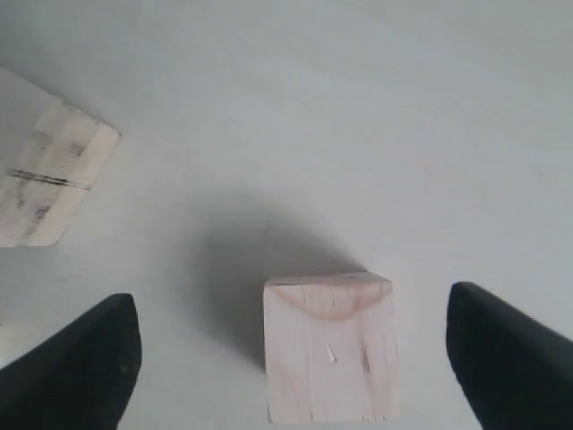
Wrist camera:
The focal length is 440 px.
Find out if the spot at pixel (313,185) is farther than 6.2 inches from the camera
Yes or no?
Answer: yes
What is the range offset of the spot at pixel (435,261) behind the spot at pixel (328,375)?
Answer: About 2.6 inches further away.
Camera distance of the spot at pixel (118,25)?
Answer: Around 11.3 inches.
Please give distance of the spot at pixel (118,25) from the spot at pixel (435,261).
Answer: Straight line: 9.8 inches.
